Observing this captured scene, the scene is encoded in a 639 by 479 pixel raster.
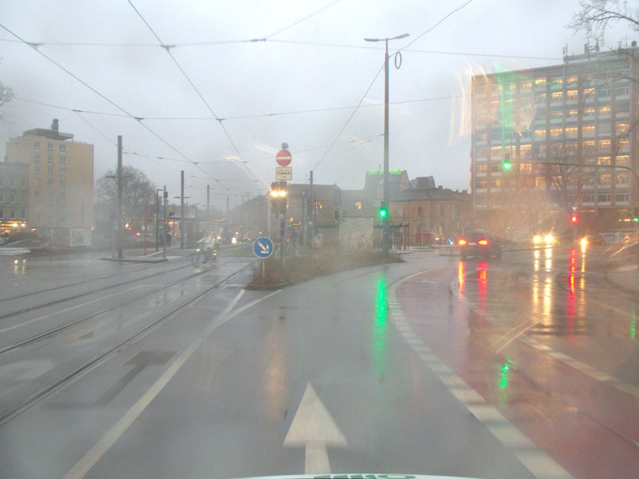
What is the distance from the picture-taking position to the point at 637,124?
29.0 m

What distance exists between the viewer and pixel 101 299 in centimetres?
1587

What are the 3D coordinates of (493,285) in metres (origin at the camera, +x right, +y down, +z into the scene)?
(12.10, 3.03, 44.71)

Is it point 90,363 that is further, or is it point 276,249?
point 276,249

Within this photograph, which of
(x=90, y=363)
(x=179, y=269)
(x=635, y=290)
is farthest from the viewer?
(x=635, y=290)

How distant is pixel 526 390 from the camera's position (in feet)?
22.3

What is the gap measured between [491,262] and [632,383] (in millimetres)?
38603

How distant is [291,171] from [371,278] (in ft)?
15.3

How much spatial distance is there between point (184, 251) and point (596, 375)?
13191 mm

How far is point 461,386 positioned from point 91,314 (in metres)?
8.75

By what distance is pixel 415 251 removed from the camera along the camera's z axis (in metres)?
45.9

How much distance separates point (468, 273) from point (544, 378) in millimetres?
34504

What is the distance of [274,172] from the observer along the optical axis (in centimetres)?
2316

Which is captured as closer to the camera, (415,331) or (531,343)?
(531,343)

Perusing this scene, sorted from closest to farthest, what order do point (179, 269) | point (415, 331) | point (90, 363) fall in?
point (90, 363)
point (415, 331)
point (179, 269)

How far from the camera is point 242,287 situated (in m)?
18.7

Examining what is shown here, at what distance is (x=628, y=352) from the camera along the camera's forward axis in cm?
945

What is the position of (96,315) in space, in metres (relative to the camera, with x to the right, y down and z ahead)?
(-4.43, 1.43, 12.94)

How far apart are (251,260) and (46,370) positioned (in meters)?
11.3

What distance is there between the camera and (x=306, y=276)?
61.9 ft

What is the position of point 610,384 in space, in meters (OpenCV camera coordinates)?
(3.29, 1.56, 7.24)

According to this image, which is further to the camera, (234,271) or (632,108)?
(632,108)

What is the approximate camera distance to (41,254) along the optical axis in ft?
168
